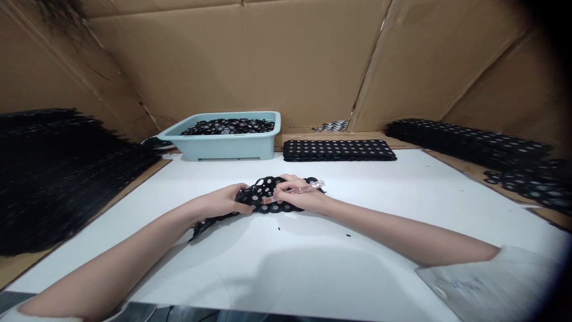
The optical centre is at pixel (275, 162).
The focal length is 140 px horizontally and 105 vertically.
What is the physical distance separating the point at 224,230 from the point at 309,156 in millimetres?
309

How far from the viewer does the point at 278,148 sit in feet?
1.636

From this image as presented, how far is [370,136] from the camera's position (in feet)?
1.740

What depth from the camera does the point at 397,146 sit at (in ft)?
1.508

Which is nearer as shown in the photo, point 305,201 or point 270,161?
point 305,201

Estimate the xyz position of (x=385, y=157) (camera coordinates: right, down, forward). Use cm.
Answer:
(30.8, -1.7, 39.8)

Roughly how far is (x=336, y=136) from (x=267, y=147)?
0.301m

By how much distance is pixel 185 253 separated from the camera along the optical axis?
21.5cm

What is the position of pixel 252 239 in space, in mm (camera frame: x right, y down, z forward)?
(-36, 166, 229)

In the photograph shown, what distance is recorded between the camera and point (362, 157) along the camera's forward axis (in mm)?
402

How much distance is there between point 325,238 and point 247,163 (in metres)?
0.302

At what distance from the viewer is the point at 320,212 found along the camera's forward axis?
224mm

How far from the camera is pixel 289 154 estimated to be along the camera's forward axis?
0.419 m

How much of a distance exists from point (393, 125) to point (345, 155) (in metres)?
0.288

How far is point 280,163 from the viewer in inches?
16.48

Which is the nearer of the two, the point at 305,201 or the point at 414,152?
the point at 305,201

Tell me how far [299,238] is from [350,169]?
0.841ft

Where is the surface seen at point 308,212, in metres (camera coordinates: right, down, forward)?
(0.062, 0.126, 0.267)

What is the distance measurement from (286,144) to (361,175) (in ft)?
0.791

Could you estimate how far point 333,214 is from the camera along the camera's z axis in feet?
0.720
